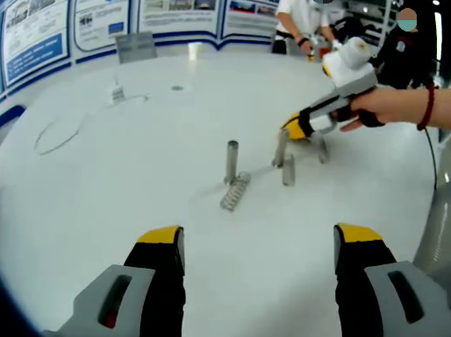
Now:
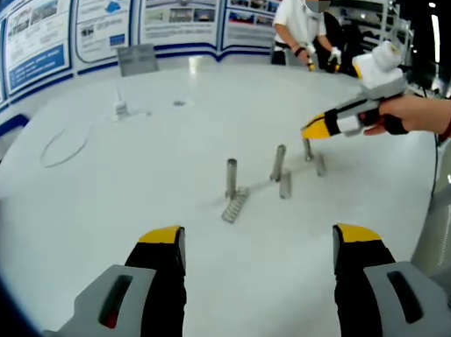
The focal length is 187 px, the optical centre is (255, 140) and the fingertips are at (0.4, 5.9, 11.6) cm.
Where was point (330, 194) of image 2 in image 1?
[333, 184]
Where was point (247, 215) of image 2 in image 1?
[248, 203]
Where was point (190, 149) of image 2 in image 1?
[188, 133]
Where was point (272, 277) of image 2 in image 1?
[274, 271]
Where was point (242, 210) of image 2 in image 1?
[243, 197]
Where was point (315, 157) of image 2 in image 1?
[318, 143]
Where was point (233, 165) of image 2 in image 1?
[234, 148]
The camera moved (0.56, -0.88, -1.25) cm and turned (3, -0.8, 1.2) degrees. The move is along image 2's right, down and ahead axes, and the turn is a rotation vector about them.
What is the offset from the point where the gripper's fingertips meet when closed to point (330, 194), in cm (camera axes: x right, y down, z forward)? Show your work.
Match in image 1: (333, 184)
Lens distortion: small
With the camera's turn undone = (333, 184) rotated by (-3, 0.8, -1.2) degrees = (338, 193)
Disparity in x = 338 - 330 = 8 px, too small to triangulate
Estimated depth ~ 25.5 cm
Right of the camera ~ 11.1 cm
Down from the camera ~ 8.1 cm
From the fingertips = (right, down, depth) - fingertips = (11.1, 8.1, 25.5) - (0.4, 5.9, 11.6) = (10.7, 2.2, 13.9) cm
Is that point where the fingertips would close? no
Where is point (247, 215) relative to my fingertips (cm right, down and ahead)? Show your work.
Match in image 1: (248, 203)
Lens distortion: small
With the camera's turn undone = (248, 203) rotated by (-3, 0.8, -1.2) degrees = (252, 214)
Disparity in x = 252 - 247 = 5 px, too small to triangulate
Estimated depth ~ 21.4 cm
Right of the camera ~ -1.0 cm
Down from the camera ~ 9.2 cm
From the fingertips = (right, down, depth) - fingertips = (-1.0, 9.2, 21.4) - (0.4, 5.9, 11.6) = (-1.4, 3.3, 9.8) cm
Is that point where the fingertips would close? no
